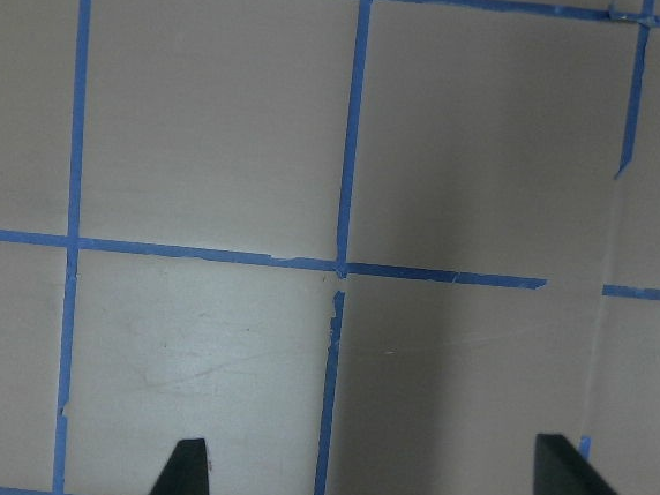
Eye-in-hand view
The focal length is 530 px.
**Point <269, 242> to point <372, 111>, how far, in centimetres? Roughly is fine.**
Best guess: 15 cm.

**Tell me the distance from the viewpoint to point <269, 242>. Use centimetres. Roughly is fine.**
Its depth is about 48 cm.

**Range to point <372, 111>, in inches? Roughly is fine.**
Close to 18 in.

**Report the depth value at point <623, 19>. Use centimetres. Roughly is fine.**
About 47 cm from the camera.

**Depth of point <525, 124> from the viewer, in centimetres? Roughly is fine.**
Approximately 47 cm.

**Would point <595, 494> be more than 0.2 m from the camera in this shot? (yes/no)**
no

